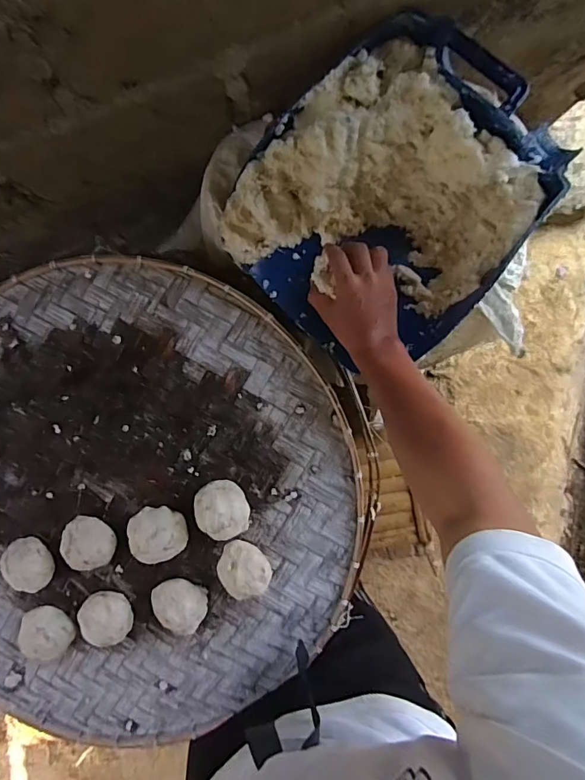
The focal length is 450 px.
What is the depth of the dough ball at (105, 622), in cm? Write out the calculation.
Edges: (76, 619), (133, 619)
Physical span ≈ 8.4 cm
Span in pixels = 133 - 76 = 57 px
Depth = focal length · physical span / span in pixels = 450 · 8.4 / 57 = 66.3 cm
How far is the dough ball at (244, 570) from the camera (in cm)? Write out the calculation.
Edges: (241, 539), (241, 601)
Physical span ≈ 8.5 cm
Span in pixels = 601 - 539 = 62 px
Depth = focal length · physical span / span in pixels = 450 · 8.5 / 62 = 61.7 cm
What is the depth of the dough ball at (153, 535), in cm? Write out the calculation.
Edges: (126, 534), (188, 534)
Physical span ≈ 8.8 cm
Span in pixels = 188 - 126 = 62 px
Depth = focal length · physical span / span in pixels = 450 · 8.8 / 62 = 63.9 cm
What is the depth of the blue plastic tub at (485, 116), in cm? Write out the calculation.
Edges: (508, 66), (285, 314)
Physical span ≈ 41.2 cm
Span in pixels = √((508 - 285)² + (314 - 66)²) = 334 px
Depth = focal length · physical span / span in pixels = 450 · 41.2 / 334 = 55.5 cm
